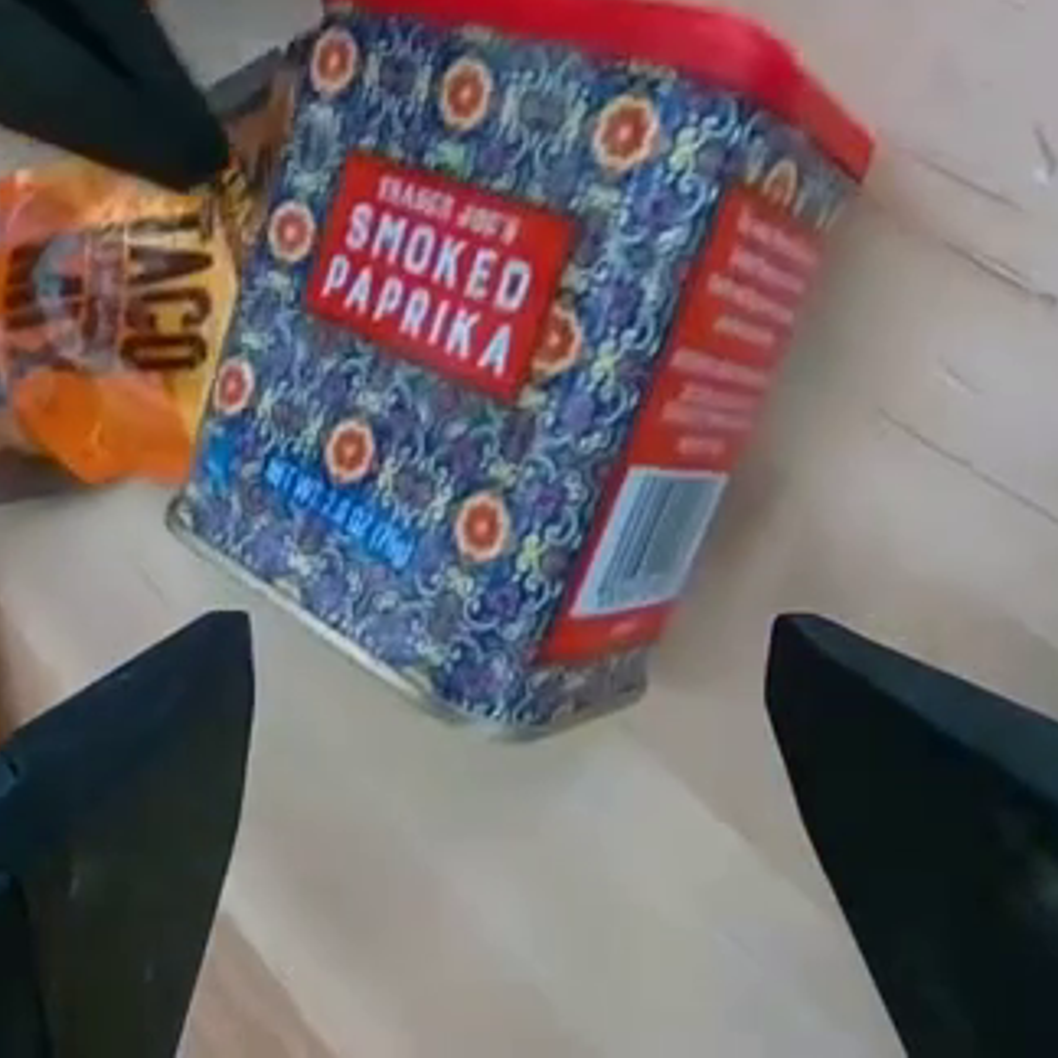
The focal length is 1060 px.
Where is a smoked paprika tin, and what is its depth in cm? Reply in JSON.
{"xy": [576, 158], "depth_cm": 11.6}
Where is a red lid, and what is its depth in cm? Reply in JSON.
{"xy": [700, 40], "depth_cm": 10.9}
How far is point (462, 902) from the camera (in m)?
0.177
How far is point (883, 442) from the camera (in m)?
0.138
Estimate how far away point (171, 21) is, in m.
0.219
